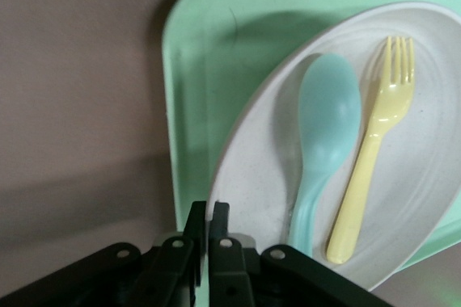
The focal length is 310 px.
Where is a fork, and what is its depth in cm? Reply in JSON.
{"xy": [394, 97], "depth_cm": 19.6}
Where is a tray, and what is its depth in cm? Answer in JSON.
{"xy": [236, 24], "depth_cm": 16.1}
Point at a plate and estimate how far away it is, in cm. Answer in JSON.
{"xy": [426, 155], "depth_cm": 23.3}
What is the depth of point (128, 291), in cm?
10.8
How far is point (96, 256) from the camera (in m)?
0.109
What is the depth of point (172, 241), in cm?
11.9
